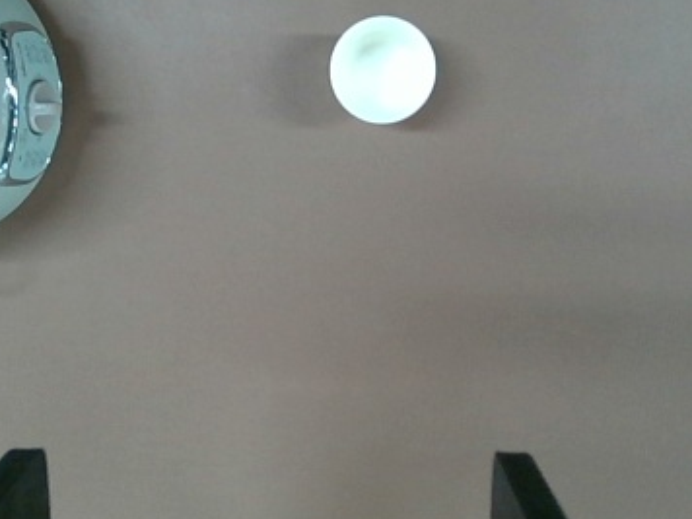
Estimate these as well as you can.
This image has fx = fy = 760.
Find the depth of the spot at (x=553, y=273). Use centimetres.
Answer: 65.9 centimetres
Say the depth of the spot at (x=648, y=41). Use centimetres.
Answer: 61.7 centimetres
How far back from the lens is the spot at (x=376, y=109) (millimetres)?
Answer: 548 millimetres
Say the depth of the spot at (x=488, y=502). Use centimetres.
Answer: 70.6 centimetres
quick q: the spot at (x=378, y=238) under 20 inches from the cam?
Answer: no
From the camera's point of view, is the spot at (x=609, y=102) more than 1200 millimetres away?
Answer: no
